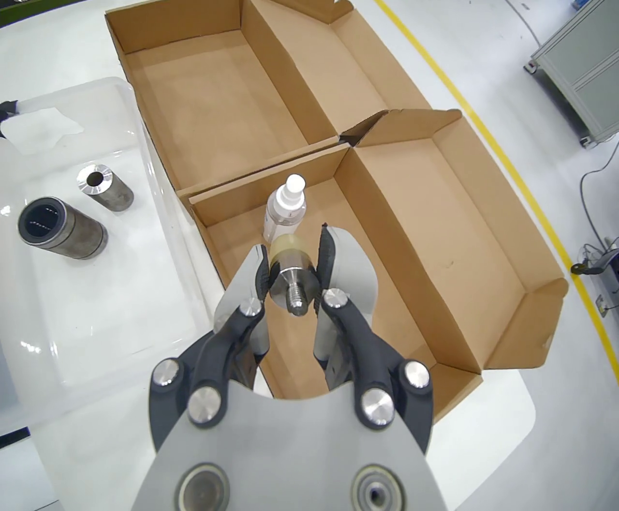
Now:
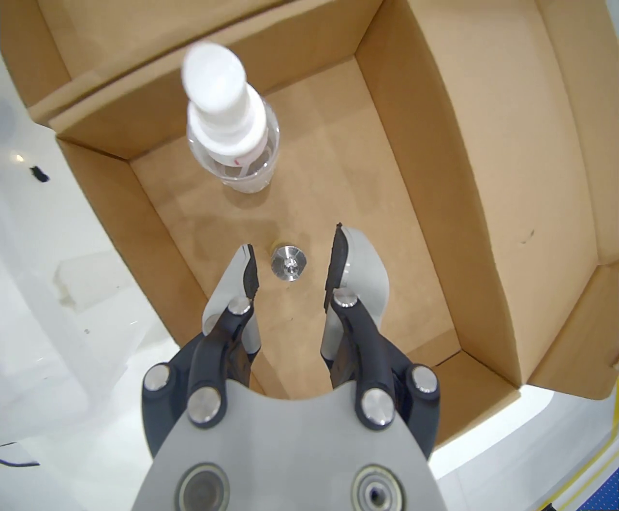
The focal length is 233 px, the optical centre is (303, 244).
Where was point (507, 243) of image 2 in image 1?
[434, 265]
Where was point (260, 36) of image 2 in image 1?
[292, 168]
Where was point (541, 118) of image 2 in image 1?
[443, 200]
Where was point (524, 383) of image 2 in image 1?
[482, 369]
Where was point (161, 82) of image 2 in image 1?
[247, 186]
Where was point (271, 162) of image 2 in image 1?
[299, 221]
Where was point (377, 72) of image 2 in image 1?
[347, 183]
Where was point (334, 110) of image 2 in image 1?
[325, 202]
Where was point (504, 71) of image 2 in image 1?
[413, 179]
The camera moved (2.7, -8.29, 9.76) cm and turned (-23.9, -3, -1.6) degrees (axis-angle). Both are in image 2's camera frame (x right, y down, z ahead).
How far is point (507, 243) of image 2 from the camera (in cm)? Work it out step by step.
In image 1: (434, 265)
Lens distortion: too large to triangulate
Depth ≈ 16.0 cm
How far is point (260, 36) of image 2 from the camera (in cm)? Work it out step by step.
In image 1: (292, 168)
Lens distortion: too large to triangulate
Depth ≈ 12.1 cm
